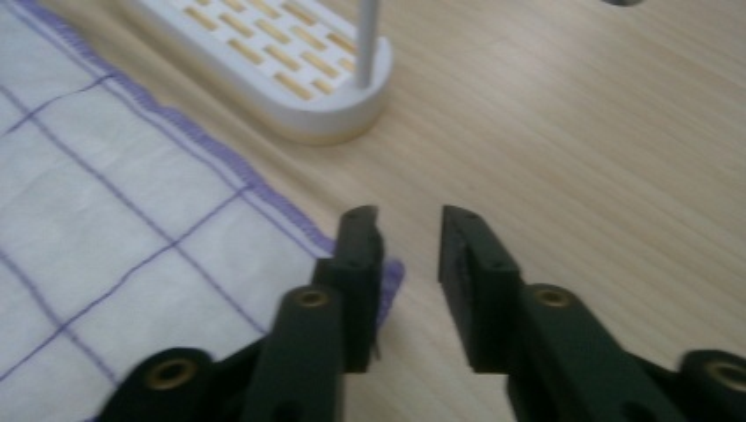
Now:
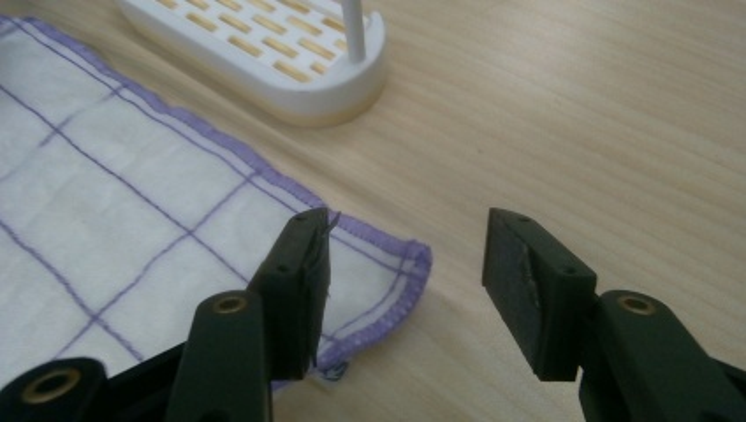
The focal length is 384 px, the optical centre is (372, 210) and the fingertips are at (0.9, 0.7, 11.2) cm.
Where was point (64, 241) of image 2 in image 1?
[32, 241]
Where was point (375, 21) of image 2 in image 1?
[383, 46]
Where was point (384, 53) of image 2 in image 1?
[389, 81]
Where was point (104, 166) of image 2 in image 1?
[84, 162]
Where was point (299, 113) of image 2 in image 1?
[299, 130]
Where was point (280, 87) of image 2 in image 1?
[283, 102]
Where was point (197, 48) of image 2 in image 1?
[196, 48]
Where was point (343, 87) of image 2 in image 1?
[347, 111]
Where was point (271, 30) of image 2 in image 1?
[274, 38]
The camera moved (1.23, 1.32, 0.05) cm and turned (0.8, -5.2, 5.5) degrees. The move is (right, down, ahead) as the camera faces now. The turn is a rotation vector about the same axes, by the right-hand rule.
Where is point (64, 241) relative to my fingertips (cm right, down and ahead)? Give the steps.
Match in image 1: (32, 241)
Lens distortion: small
Without the rotation = (32, 241) rotated by (-0.8, 5.2, -5.5) degrees = (93, 273)
Shift in y = 273 − 241 = 32 px
Pixels from centre = 273 − 210 = 63 px
Depth = (focal length × move down − pixels from centre × move ahead) ÷ shift = (384 × 1.32 − 63 × 0.05) ÷ 32 = (506.88 − 3.15) ÷ 32 = 503.73 ÷ 32 = 15.7 cm
Right of the camera = (x − centre x) × depth ÷ focal length = (64 − 372) × 15.7 ÷ 384 = -12.6 cm
Down from the camera = (y − centre y) × depth ÷ focal length = (241 − 210) × 15.7 ÷ 384 = 1.3 cm
Offset = (right, down, depth) − fingertips = (-12.6, 1.3, 15.7) − (0.9, 0.7, 11.2) = (-13.5, 0.6, 4.5) cm
Between the fingers? no
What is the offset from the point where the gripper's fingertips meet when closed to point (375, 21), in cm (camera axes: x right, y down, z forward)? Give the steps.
Match in image 1: (383, 46)
Lens distortion: small
Without the rotation = (383, 46) rotated by (-0.8, 5.2, -5.5) degrees = (402, 50)
Shift in y = 50 − 21 = 29 px
Pixels from centre = 50 − 210 = -160 px
Depth = (focal length × move down − pixels from centre × move ahead) ÷ shift = (384 × 1.32 − (-160) × 0.05) ÷ 29 = (506.88 − (-8)) ÷ 29 = 514.88 ÷ 29 = 17.8 cm
Right of the camera = (x − centre x) × depth ÷ focal length = (375 − 372) × 17.8 ÷ 384 = 0.1 cm
Down from the camera = (y − centre y) × depth ÷ focal length = (21 − 210) × 17.8 ÷ 384 = -8.8 cm
Offset = (right, down, depth) − fingertips = (0.1, -8.8, 17.8) − (0.9, 0.7, 11.2) = (-0.8, -9.5, 6.6) cm
Between the fingers? no
